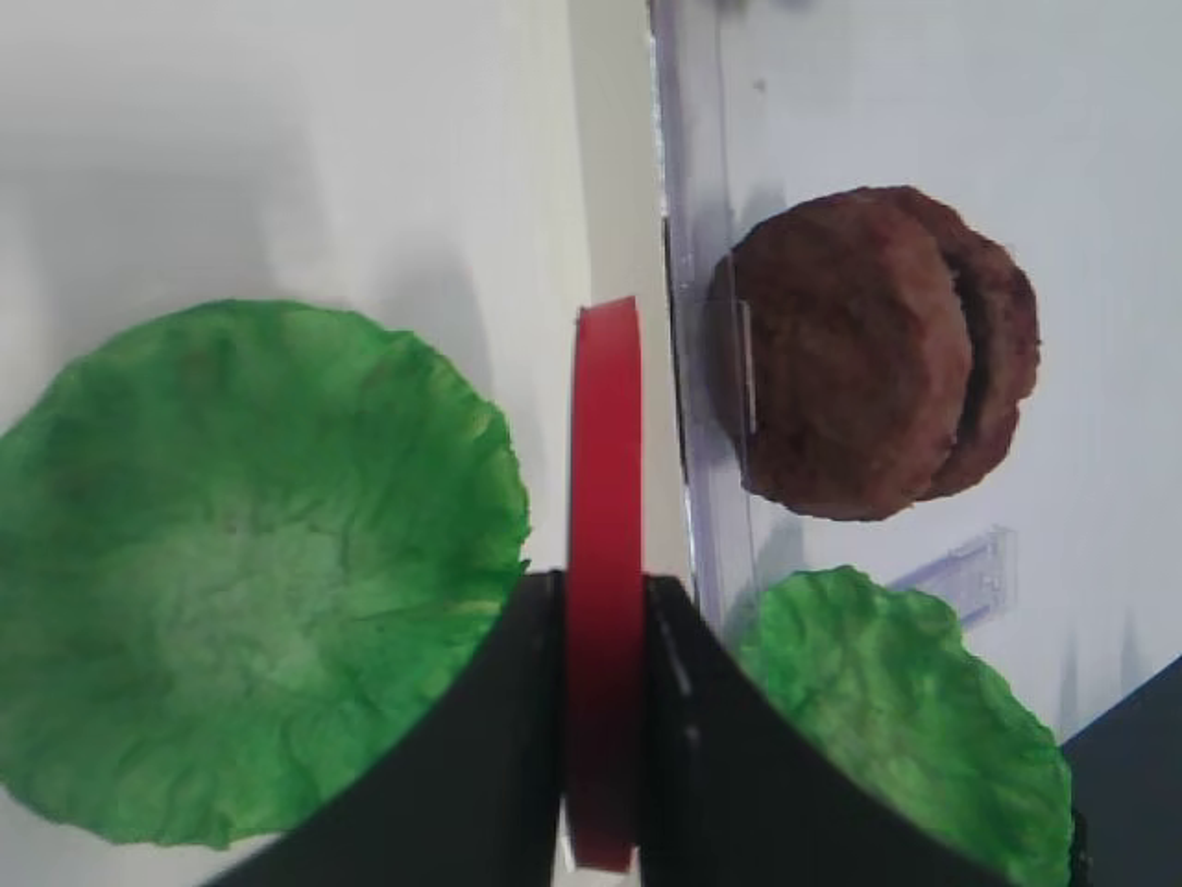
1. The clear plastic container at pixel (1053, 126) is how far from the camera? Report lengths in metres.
0.378 m
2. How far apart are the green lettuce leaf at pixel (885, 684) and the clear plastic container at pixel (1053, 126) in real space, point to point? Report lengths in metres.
0.246 m
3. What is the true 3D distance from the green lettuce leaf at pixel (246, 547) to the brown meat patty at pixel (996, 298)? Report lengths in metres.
0.178 m
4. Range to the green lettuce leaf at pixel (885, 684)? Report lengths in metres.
0.277 m
